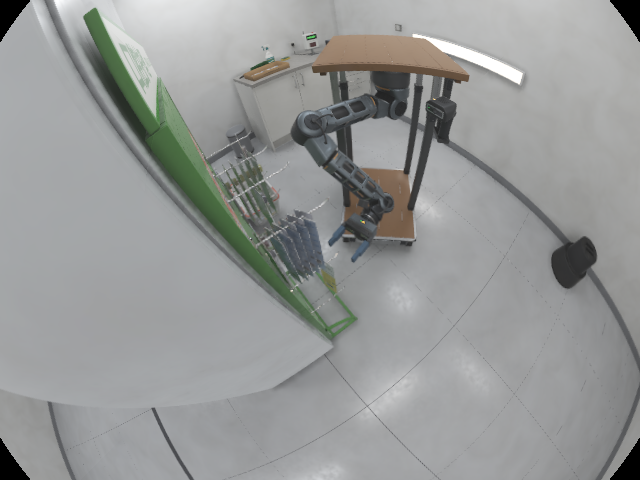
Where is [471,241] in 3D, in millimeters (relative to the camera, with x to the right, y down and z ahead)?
(1265, 13, 1601)

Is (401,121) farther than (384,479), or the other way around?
(401,121)

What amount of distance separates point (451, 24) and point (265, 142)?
2.475m

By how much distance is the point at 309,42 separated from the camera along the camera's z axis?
1913 millimetres

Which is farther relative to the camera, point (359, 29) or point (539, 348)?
point (359, 29)

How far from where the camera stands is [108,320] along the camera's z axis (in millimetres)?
159

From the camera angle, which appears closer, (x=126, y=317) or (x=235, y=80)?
(x=126, y=317)

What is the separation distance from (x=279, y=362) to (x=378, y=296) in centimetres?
95.0

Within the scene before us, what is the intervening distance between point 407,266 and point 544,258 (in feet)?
4.791

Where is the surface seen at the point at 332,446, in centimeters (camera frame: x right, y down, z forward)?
(8.0, 132.7, 102.7)

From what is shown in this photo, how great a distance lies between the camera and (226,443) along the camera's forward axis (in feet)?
3.507

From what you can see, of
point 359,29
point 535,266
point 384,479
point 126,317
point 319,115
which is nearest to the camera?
point 126,317

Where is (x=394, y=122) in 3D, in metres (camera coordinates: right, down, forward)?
(0.964, -1.521, 2.555)

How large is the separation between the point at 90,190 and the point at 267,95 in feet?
7.774

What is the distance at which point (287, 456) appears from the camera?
1009mm

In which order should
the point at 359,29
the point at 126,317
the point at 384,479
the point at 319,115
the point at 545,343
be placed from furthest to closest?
the point at 359,29 → the point at 545,343 → the point at 384,479 → the point at 319,115 → the point at 126,317

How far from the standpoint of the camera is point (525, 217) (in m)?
1.607

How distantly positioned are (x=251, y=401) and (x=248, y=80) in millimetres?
2829

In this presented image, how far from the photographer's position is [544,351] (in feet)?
3.277

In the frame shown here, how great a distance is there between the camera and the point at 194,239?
0.183 m

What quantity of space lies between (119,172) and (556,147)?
8.115ft

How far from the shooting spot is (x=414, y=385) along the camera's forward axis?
116.6cm

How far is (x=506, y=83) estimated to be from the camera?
3.733 ft
